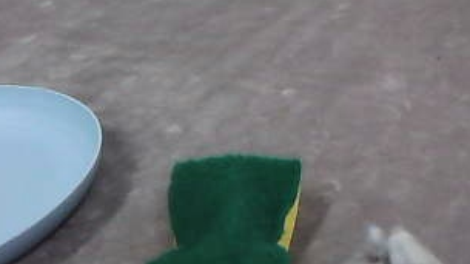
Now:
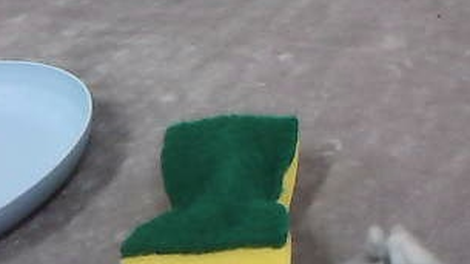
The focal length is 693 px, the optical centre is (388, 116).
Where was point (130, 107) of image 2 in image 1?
[136, 136]
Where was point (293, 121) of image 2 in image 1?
[296, 163]
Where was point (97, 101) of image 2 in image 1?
[105, 129]
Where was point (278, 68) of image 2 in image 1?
[281, 104]
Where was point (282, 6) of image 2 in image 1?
[287, 40]
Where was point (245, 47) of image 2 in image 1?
[250, 80]
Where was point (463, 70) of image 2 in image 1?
[460, 115]
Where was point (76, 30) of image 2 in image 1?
[84, 53]
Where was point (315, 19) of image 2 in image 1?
[318, 54]
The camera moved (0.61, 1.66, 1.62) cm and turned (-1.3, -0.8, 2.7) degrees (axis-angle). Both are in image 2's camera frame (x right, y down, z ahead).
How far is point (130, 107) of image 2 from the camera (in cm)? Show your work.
Same point in image 1: (136, 136)
Lens distortion: small
Without the rotation = (136, 136) rotated by (1.3, 0.8, -2.7) degrees = (148, 132)
Parallax in y = 132 − 107 = 25 px
Pixels from centre = 132 − 116 = 16 px
Depth = (focal length × move down − pixels from centre × move ahead) / parallax = (693 × 1.66 − 16 × 1.62) / 25 = (1150.38 − 25.92) / 25 = 1124.46 / 25 = 45.0 cm
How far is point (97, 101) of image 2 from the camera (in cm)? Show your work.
Same point in image 1: (105, 129)
Lens distortion: small
Without the rotation = (105, 129) rotated by (1.3, 0.8, -2.7) degrees = (117, 126)
Parallax in y = 126 − 101 = 25 px
Pixels from centre = 126 − 116 = 10 px
Depth = (focal length × move down − pixels from centre × move ahead) / parallax = (693 × 1.66 − 10 × 1.62) / 25 = (1150.38 − 16.2) / 25 = 1134.18 / 25 = 45.4 cm
